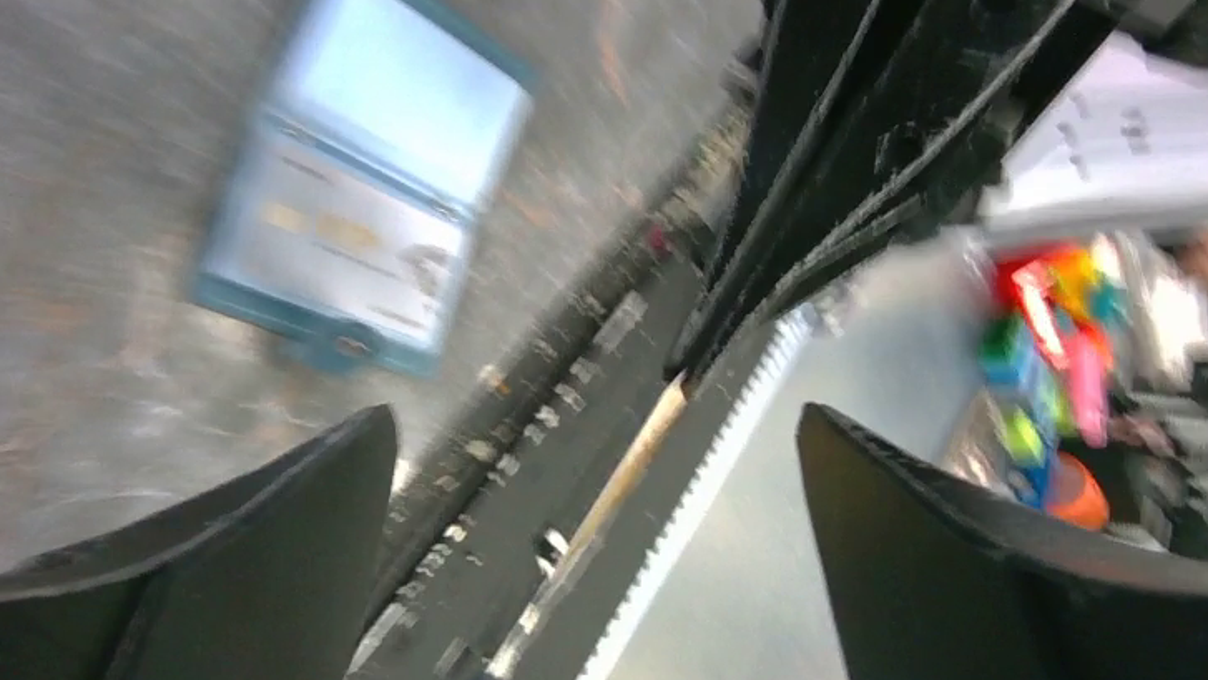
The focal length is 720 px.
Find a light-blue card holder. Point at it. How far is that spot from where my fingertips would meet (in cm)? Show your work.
Where the fingertips would meet: at (596, 421), depth ≈ 14.9 cm
Light-blue card holder: at (406, 80), depth ≈ 30.1 cm
Ahead = object depth − fingertip depth = 30.1 − 14.9 = 15.2 cm
Right of the fingertips ≈ -8.2 cm
Down from the fingertips ≈ -12.4 cm
Total distance = √(ahead² + right² + down²) = √(15.2² + (-8.2)² + (-12.4)²) = 21.3 cm
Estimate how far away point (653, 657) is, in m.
0.413
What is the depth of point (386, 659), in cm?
30.6
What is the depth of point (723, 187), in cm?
48.1
